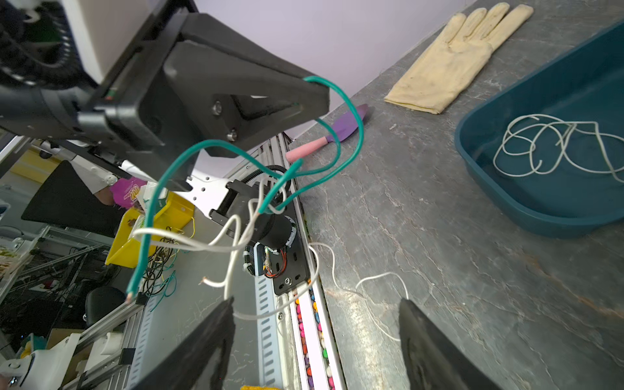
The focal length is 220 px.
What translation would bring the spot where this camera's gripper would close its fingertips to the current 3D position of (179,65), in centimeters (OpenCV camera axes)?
(-6.2, -10.3, 0.7)

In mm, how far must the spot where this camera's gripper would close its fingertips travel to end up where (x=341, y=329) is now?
249

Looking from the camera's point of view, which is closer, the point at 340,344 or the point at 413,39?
the point at 340,344

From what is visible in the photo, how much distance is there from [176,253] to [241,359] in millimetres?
386

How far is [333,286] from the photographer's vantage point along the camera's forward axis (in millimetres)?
336

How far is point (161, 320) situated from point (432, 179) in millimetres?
651

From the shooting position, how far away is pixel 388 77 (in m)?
0.504

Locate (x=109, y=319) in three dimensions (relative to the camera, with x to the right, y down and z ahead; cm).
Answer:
(-56.5, 33.9, 59.8)

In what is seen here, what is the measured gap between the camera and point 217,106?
122mm

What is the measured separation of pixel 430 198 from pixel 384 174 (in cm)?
8.8

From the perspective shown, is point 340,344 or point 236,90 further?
point 340,344

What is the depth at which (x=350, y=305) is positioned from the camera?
31.0 cm

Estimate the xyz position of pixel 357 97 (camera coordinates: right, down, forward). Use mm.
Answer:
(101, -205, 534)

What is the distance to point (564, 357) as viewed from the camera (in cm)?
19.3

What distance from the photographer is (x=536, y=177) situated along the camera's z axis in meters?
0.262

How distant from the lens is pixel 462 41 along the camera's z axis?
1.383 feet

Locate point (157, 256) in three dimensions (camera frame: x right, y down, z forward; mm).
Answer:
(-447, 184, 619)

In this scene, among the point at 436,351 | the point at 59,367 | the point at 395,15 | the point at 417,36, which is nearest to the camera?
the point at 436,351

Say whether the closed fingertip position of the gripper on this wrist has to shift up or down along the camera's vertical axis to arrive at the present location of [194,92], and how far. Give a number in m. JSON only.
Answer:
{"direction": "up", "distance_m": 0.094}

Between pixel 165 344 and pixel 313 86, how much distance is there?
60.1 cm

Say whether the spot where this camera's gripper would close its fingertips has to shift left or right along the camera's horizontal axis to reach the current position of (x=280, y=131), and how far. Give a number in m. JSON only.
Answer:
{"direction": "left", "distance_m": 0.022}

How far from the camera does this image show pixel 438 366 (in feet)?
0.202

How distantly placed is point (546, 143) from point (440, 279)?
0.680 ft

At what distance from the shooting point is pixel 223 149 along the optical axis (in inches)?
5.70

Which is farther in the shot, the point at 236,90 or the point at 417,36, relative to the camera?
the point at 417,36

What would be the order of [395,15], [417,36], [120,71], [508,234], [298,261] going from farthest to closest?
[417,36] → [395,15] → [298,261] → [508,234] → [120,71]

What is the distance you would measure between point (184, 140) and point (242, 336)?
374mm
